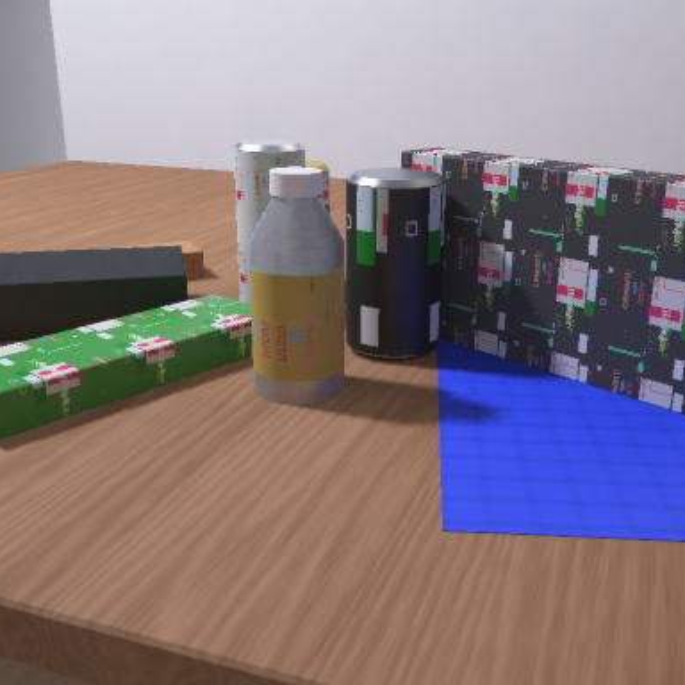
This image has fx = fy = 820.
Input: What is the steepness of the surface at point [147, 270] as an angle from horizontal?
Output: 2°.
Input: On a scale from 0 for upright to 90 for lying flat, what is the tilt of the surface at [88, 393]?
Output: 0°.
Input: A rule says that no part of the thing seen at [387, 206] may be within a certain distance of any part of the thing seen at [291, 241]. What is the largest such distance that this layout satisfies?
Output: 1.4 inches.
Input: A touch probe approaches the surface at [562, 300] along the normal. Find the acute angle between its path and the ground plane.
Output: 0°.
